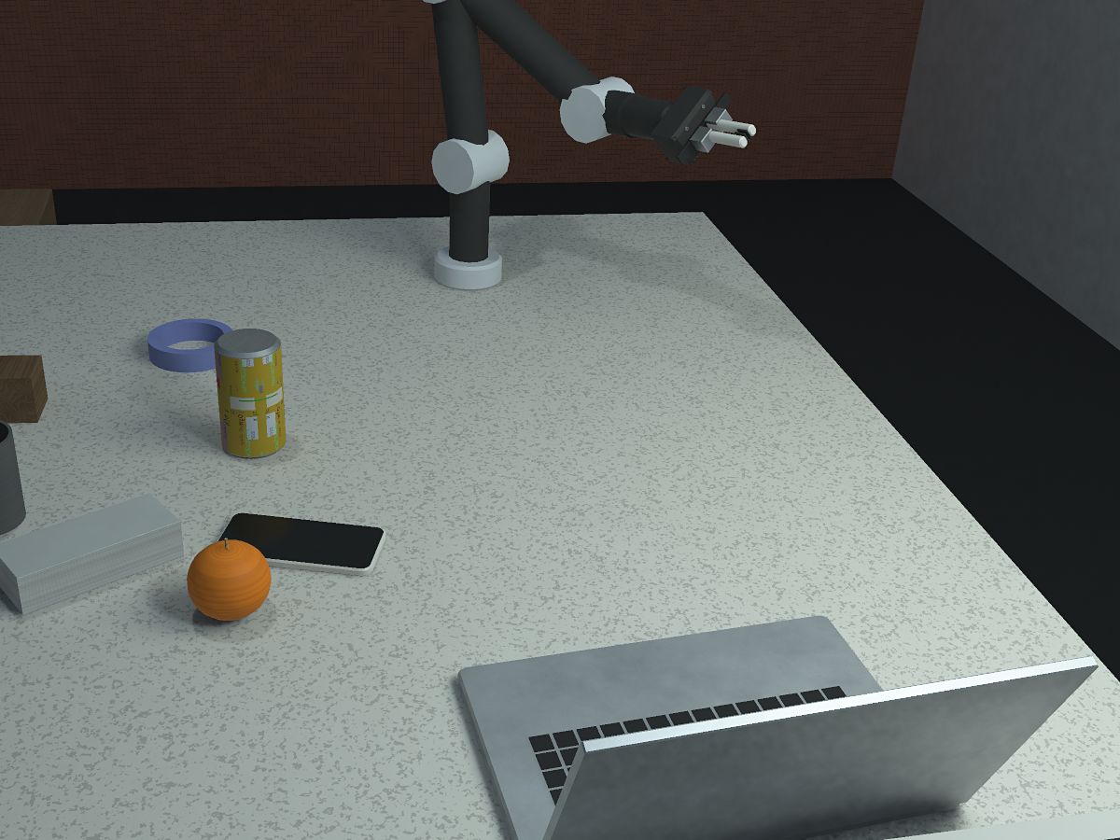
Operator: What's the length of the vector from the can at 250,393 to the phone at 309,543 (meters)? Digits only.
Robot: 0.191
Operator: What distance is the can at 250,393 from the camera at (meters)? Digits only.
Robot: 1.304
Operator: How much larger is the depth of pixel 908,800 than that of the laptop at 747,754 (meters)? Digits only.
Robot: 0.149
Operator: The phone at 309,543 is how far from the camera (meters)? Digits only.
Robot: 1.202
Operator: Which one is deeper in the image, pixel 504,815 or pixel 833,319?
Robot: pixel 833,319
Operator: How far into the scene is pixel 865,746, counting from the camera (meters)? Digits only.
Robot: 0.810
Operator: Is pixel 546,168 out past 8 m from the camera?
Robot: no
